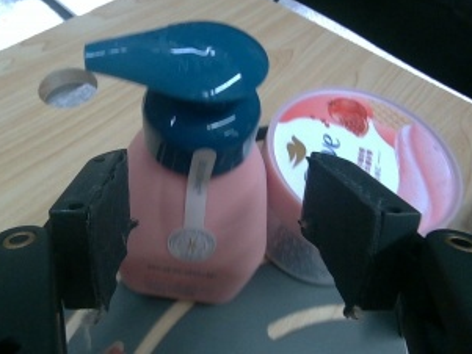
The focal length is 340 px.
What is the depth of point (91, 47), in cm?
8.4
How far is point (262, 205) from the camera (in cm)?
13.6
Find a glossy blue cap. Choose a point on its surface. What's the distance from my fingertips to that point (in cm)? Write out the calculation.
Where the fingertips would meet: at (215, 189), depth ≈ 11.4 cm
Glossy blue cap: at (199, 63), depth ≈ 8.9 cm
Ahead = object depth - fingertip depth = 8.9 - 11.4 = -2.5 cm
Right of the fingertips ≈ -0.6 cm
Down from the fingertips ≈ -3.4 cm
Distance = √(ahead² + right² + down²) = √((-2.5)² + (-0.6)² + (-3.4)²) = 4.3 cm
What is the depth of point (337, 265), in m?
0.086
